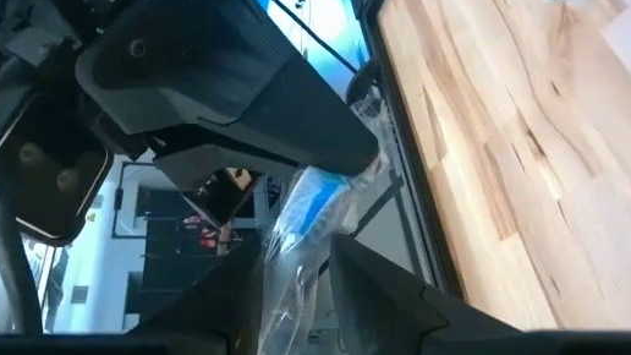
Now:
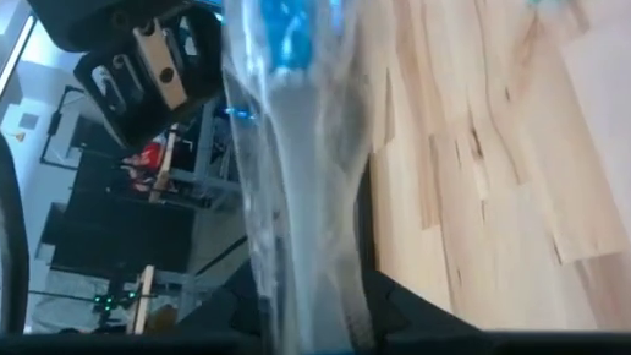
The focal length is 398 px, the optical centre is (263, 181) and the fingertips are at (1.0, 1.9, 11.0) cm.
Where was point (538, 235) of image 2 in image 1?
[629, 225]
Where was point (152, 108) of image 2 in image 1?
[226, 187]
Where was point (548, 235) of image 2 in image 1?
out of view
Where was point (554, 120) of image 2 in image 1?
[616, 105]
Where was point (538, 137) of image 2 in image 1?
[603, 125]
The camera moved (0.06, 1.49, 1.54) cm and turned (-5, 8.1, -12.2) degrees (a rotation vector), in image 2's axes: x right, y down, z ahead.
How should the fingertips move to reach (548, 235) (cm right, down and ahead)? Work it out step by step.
In image 1: out of view, so can't triangulate
Estimated depth ≈ 26.1 cm
Right of the camera ≈ 19.0 cm
Down from the camera ≈ 3.6 cm
Offset = (right, down, depth) − fingertips = (19.0, 3.6, 26.1) − (1.0, 1.9, 11.0) = (18.0, 1.7, 15.1) cm
Between the fingers? no
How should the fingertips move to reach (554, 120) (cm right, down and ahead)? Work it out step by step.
In image 1: (616, 105)
Lens distortion: small, but the shift is too small to rely on once the turn is undone
Estimated depth ≈ 27.5 cm
Right of the camera ≈ 20.5 cm
Down from the camera ≈ -4.3 cm
Offset = (right, down, depth) − fingertips = (20.5, -4.3, 27.5) − (1.0, 1.9, 11.0) = (19.5, -6.2, 16.5) cm
Between the fingers? no
